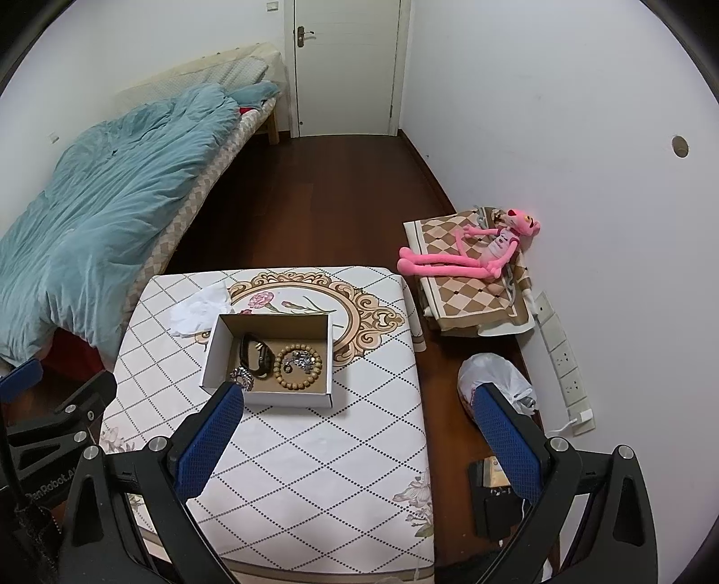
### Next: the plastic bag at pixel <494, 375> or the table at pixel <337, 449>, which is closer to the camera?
The table

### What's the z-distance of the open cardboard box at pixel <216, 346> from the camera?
373 mm

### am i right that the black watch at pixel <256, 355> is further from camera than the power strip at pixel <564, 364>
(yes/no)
No

